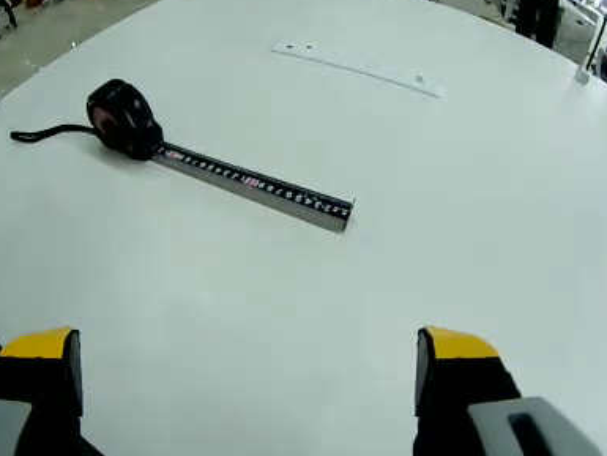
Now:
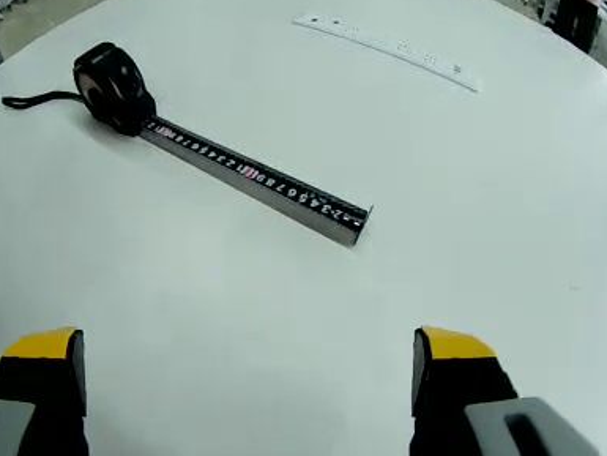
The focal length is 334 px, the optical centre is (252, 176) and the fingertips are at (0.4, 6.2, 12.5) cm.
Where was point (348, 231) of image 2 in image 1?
[337, 220]
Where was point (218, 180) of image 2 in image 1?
[223, 190]
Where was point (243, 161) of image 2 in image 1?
[245, 173]
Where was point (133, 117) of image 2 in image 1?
[144, 144]
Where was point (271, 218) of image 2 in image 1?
[270, 218]
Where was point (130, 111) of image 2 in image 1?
[142, 138]
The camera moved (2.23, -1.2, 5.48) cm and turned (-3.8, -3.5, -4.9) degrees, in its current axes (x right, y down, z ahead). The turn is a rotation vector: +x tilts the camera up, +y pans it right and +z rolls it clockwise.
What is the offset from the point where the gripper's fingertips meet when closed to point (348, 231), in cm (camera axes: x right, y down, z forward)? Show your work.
Same point in image 1: (337, 220)
Lens distortion: small
With the camera's turn undone = (337, 220) rotated by (3.8, 3.5, 4.9) degrees = (355, 206)
Disparity in y = 206 - 231 = -25 px
Pixels from centre = 206 - 176 = 30 px
Depth = (focal length * move down - pixels from centre * move ahead) / disparity = (334 * (-1.2) - 30 * 5.48) / (-25) = (-400.8 - 164.4) / (-25) = -565.2 / (-25) = 22.6 cm
Right of the camera ≈ 6.7 cm
Down from the camera ≈ 3.8 cm
From the fingertips = (right, down, depth) - fingertips = (6.7, 3.8, 22.6) - (0.4, 6.2, 12.5) = (6.3, -2.4, 10.1) cm
Between the fingers? no
